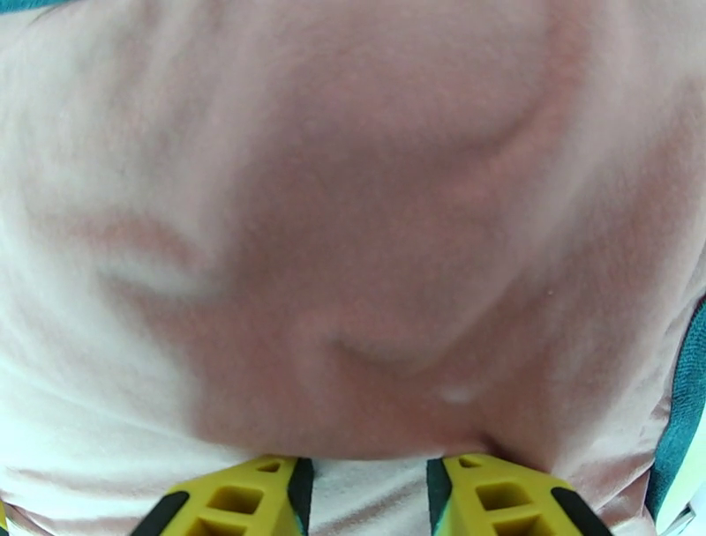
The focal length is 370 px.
Is the fabric located at column 398, row 233 on the gripper's line, within 30mm? Answer in JSON.
Answer: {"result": false}
